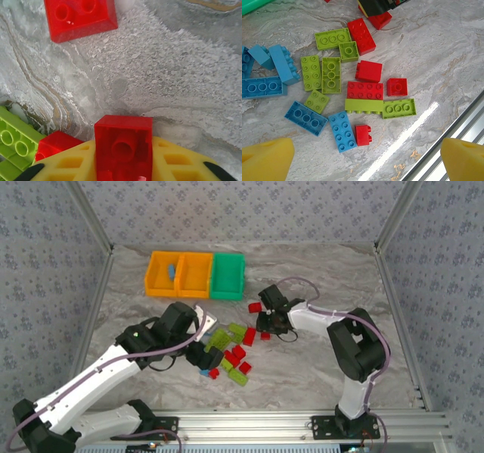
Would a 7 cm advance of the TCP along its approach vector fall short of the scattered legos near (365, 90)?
yep
